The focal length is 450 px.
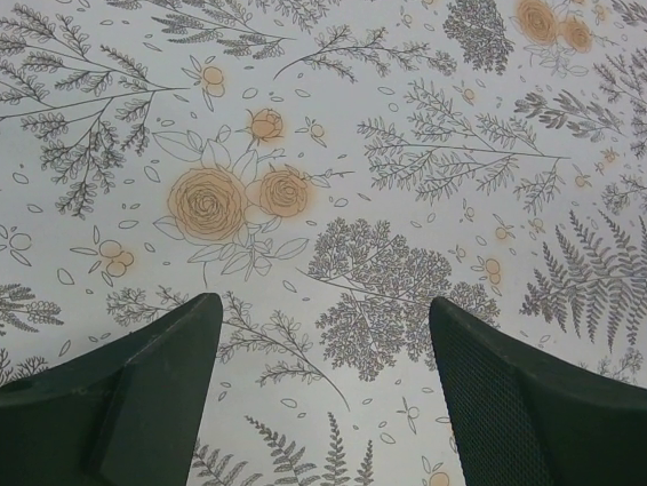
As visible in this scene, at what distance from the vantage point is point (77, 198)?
0.21 metres

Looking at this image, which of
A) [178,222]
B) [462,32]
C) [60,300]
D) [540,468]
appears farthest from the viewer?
[462,32]

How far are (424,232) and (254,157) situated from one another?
11.0 cm

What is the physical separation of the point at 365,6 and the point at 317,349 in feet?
0.71

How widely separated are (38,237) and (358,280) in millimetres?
158

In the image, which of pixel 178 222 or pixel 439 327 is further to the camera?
pixel 178 222

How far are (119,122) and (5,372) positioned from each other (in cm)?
12.4

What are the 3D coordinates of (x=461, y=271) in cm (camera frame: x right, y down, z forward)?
(8.5, 1.8, 27.5)

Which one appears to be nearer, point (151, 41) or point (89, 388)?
point (89, 388)

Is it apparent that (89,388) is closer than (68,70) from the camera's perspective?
Yes

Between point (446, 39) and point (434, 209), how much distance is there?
0.12 meters

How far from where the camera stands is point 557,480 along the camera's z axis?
0.07 metres

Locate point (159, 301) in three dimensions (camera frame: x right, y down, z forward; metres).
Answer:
(-0.078, 0.028, 0.214)

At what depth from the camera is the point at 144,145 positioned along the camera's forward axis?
0.23m

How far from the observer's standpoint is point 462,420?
11.1 cm

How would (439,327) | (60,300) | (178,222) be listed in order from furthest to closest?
(178,222), (60,300), (439,327)

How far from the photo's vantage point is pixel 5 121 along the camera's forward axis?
206 millimetres

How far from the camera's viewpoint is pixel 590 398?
0.212 ft

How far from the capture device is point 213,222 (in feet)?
0.75

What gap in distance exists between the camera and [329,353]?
0.24 m

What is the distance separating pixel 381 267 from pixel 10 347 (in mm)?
183

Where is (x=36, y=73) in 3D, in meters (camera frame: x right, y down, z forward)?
(-0.137, -0.081, 0.214)

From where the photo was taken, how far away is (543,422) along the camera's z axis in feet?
0.23
